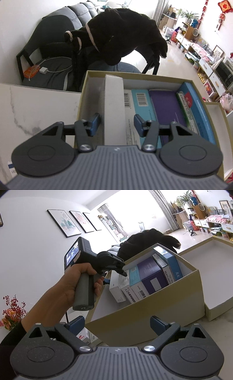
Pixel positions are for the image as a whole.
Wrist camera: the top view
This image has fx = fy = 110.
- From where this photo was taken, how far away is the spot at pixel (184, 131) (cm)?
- around 7.9 cm
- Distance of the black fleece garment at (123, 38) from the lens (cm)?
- around 63.2 cm
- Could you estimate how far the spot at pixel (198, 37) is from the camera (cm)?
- around 184.7 cm
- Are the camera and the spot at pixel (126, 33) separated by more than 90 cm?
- no
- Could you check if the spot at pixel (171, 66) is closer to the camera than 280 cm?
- yes
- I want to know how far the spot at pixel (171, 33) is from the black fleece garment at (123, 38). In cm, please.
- around 289.0 cm
